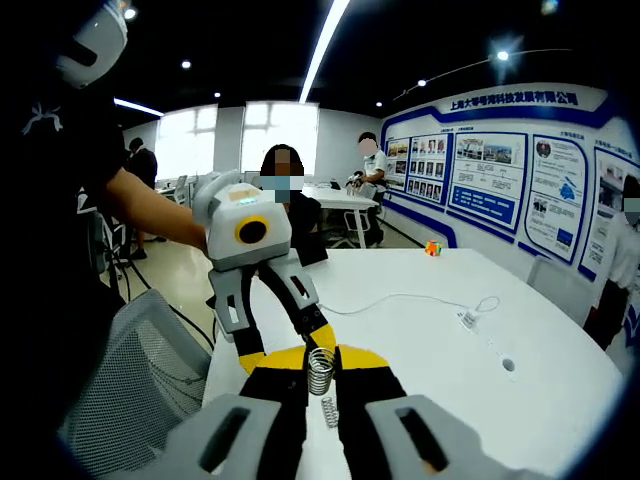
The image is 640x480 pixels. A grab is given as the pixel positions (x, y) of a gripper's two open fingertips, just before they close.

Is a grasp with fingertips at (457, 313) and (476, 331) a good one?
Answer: Yes

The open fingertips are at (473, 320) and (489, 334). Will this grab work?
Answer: No

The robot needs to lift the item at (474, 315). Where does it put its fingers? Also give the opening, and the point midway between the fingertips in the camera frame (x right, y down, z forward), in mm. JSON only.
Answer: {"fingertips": [[464, 313], [479, 328]], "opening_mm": 67, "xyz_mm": [379, 187, 419]}

